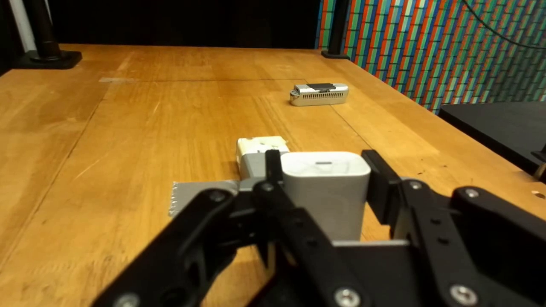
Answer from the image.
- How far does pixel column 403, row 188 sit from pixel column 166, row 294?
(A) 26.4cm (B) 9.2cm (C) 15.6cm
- B
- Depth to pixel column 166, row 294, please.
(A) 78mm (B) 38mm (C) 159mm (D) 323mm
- A
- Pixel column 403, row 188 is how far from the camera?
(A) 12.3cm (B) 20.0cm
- A
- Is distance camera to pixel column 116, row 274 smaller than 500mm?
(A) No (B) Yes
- B
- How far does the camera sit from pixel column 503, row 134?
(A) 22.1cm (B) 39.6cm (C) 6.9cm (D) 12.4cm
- B
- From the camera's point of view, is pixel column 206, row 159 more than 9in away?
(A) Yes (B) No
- A
